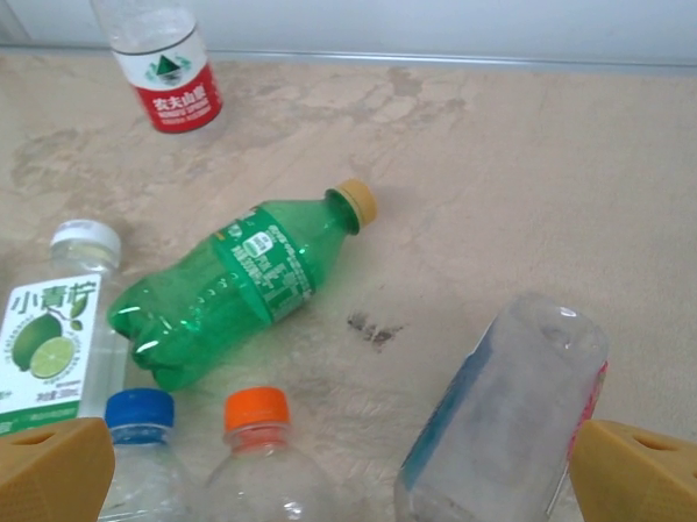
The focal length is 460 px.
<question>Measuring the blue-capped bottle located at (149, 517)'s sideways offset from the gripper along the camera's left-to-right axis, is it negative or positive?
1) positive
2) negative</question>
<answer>2) negative</answer>
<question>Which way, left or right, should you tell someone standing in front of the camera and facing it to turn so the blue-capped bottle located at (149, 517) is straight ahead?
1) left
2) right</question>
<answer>2) right</answer>
